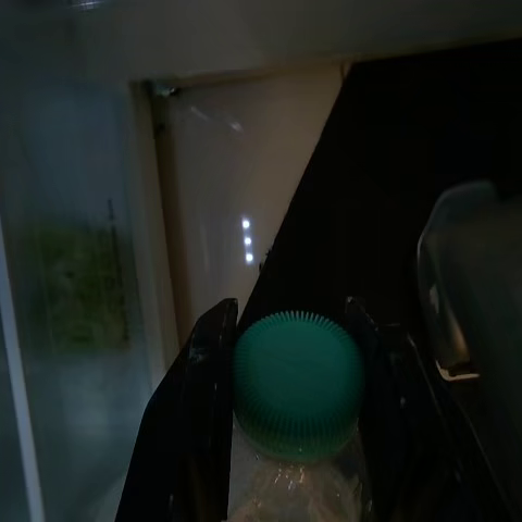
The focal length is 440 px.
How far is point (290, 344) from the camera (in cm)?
9.1
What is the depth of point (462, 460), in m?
0.063
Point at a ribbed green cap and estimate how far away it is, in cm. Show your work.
Position in the image: (298, 363)
Edges: (299, 312), (299, 460)
Apparent size = 460 - 312 = 148 px
Physical size: about 3.0 cm
Depth = focal length * physical size / apparent size = 440 * 3.0 / 148 = 8.9 cm
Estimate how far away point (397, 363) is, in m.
0.078
